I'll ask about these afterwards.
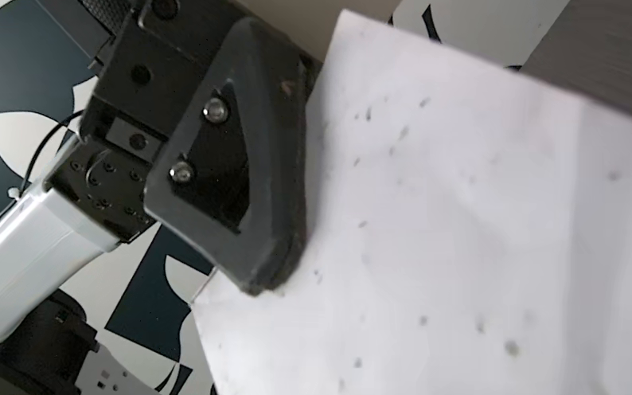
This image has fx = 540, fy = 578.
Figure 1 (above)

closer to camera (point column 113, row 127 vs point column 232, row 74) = point column 232, row 74
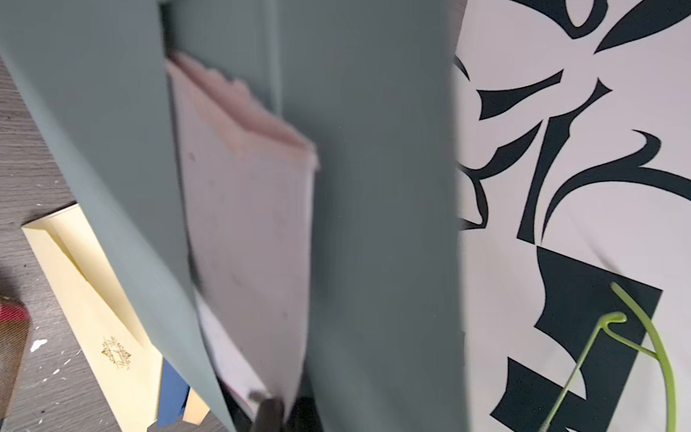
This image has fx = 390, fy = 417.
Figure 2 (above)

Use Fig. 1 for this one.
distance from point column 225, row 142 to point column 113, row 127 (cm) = 5
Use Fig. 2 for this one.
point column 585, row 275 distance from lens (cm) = 58
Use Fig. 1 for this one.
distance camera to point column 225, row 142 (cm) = 16
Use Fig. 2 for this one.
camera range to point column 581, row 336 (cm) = 59
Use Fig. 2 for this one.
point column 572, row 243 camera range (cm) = 59
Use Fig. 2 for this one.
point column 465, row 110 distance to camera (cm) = 66
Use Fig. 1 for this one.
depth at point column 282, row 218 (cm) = 12
